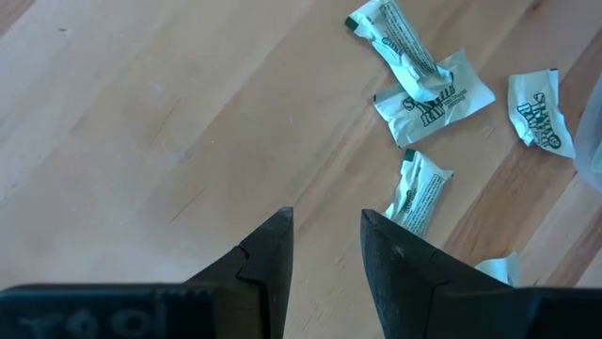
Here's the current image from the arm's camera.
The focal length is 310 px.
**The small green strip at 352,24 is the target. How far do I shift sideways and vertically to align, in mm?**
The offset is 14mm right and 73mm up.

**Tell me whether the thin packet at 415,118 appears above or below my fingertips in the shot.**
The thin packet at 415,118 appears above the fingertips in the shot.

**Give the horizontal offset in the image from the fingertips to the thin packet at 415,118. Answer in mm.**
Estimate: 46mm right.

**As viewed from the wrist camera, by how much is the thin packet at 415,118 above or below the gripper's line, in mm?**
Offset is 29mm up.

